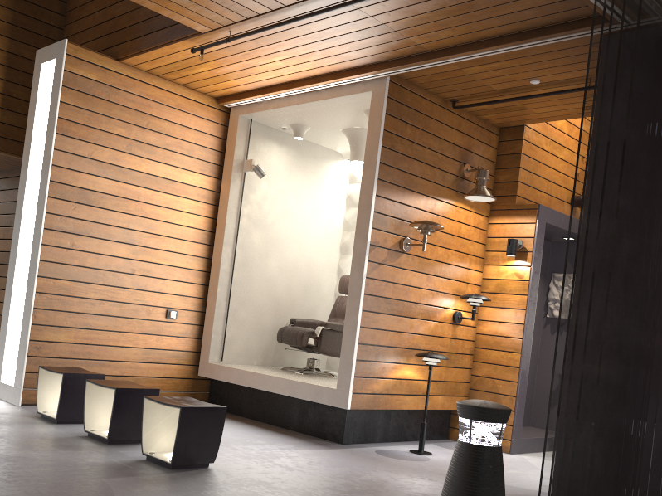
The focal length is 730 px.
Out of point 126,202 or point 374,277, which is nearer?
point 374,277

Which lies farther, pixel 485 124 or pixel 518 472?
pixel 485 124

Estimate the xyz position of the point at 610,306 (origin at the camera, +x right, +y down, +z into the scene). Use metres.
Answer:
(1.31, 0.28, 3.47)

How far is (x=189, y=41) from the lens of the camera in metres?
5.91

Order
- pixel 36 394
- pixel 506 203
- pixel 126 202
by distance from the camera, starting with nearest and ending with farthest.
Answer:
pixel 36 394 < pixel 126 202 < pixel 506 203

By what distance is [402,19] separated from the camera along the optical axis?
16.7 feet

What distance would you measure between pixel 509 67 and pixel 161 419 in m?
3.62

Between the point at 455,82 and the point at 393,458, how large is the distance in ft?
10.1

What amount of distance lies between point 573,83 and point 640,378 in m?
2.88

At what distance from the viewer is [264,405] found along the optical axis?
22.1ft

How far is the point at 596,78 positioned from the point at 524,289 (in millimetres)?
3390

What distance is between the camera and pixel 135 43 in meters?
6.40

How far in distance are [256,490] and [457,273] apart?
342 centimetres

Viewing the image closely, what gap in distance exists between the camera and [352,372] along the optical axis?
19.1ft

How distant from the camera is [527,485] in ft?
17.0

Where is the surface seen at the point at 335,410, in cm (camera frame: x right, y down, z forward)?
(4, 137, 612)

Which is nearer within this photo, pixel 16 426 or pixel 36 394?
pixel 16 426

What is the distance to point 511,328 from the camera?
6839 mm

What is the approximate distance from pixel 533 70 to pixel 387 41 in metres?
1.14

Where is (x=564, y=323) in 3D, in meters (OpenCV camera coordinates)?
(1.15, 0.37, 3.62)

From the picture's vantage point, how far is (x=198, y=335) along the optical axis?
7221 millimetres

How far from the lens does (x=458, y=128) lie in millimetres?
6794

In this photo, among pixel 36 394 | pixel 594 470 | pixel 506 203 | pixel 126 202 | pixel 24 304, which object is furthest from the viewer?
pixel 506 203
